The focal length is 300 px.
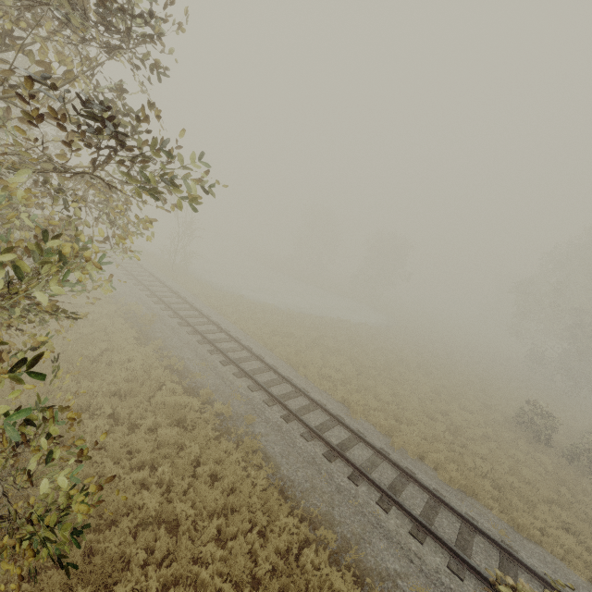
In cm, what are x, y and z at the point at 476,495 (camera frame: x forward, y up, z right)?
(1073, -723, 656)

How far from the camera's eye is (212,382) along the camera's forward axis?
11.8 meters

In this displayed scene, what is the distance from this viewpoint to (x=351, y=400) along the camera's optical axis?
14.1 meters

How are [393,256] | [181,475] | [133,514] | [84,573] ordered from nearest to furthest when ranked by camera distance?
[84,573] < [133,514] < [181,475] < [393,256]

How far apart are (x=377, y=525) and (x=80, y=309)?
14763 mm

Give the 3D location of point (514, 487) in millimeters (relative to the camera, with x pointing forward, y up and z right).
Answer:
(12320, -7950, 9105)

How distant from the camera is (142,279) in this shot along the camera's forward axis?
794 inches

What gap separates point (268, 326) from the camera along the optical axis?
21.0 metres

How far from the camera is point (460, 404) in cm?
1819

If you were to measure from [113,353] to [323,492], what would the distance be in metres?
9.31

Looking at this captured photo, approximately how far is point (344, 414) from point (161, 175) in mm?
12133

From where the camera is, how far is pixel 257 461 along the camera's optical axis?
29.0 ft

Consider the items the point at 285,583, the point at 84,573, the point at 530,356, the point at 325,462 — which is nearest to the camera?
the point at 84,573

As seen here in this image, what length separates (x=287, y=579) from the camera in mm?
6305

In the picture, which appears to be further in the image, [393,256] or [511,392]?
[393,256]

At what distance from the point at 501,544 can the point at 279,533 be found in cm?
624

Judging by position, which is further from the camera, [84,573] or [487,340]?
[487,340]

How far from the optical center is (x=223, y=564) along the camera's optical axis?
20.5 feet

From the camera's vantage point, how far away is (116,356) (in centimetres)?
1132

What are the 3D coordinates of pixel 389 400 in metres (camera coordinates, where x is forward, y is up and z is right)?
(15.77, -5.55, 5.00)

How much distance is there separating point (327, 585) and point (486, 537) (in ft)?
16.9

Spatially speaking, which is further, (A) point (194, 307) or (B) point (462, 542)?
(A) point (194, 307)
